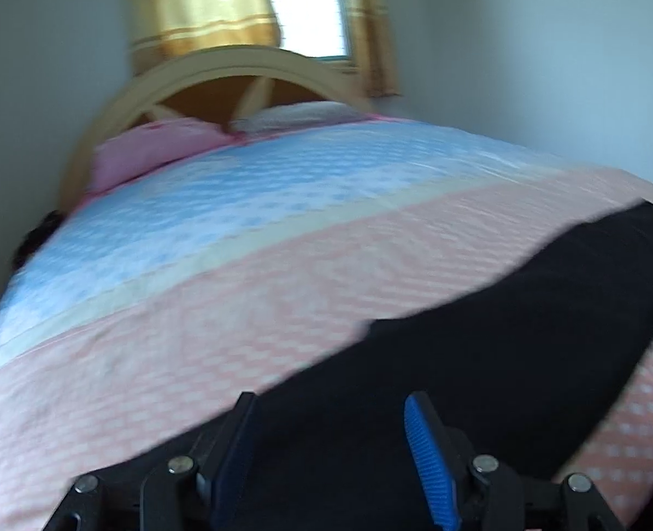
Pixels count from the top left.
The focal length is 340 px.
Q1. In terms of depth, which comes first from the camera: the spot at 572,236 or the spot at 274,466? Return JSON.
A1. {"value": "spot at 274,466"}

Q2. Camera-to-spot at 521,97 range? Give it in cm. Return JSON.
A2. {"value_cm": 155.6}

Q3. what is distance between the spot at 341,456 and the spot at 576,310
Give it in cm. Return JSON.
A3. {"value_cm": 24.0}

Q4. what depth is the spot at 102,79 at
Give it in cm. Return JSON.
A4. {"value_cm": 127.1}

Q5. What's the depth to the spot at 576,310? Give it in cm. Return JSON.
A5. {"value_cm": 23.6}

Q6. How far does the spot at 341,456 lie from the point of view of this shot? Give it in cm. Return JSON.
A6. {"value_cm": 16.7}

Q7. Could you estimate how far the spot at 378,269 is from the camera? Give it in cm. Return JSON.
A7. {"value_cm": 34.7}

